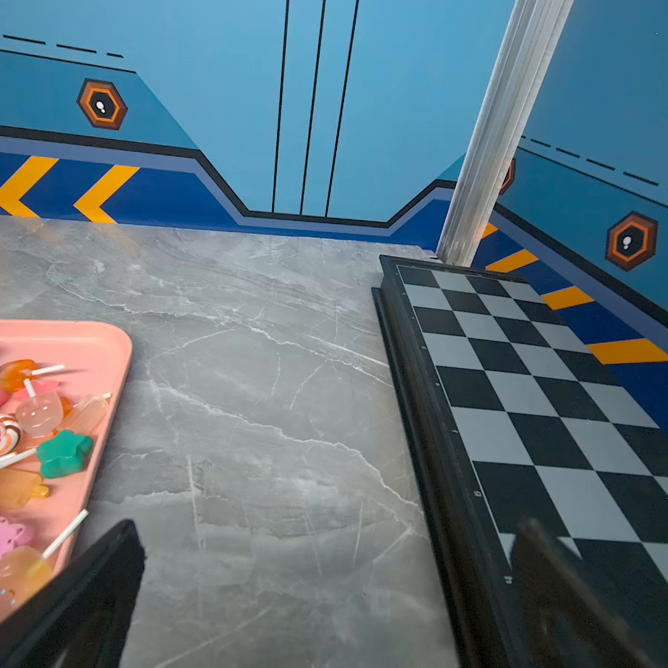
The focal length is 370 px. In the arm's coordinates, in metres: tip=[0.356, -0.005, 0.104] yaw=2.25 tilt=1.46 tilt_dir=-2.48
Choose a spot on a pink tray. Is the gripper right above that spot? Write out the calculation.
Pink tray: pixel (98, 374)
Going straight down, the gripper lands: below the picture
Offset right in the picture ≈ -0.140 m
Offset up in the picture ≈ 0.136 m
Picture right, in the arm's axes = (cos(yaw), sin(yaw)) = (cos(2.25), sin(2.25)) = (-0.628, 0.778)
Picture up, in the arm's axes = (-sin(yaw), cos(yaw)) = (-0.778, -0.628)
Move = offset right · picture right + offset up · picture up = -0.140 · (-0.628, 0.778) + 0.136 · (-0.778, -0.628) = (-0.018, -0.194) m
New position = tip + move = (0.356, -0.005) + (-0.018, -0.194) = (0.338, -0.199) m
Length of the move = √((-0.018)² + (-0.194)²) = 0.195 m
Lined up (within 0.02 m)? 0.195 ≥ 0.02, so no
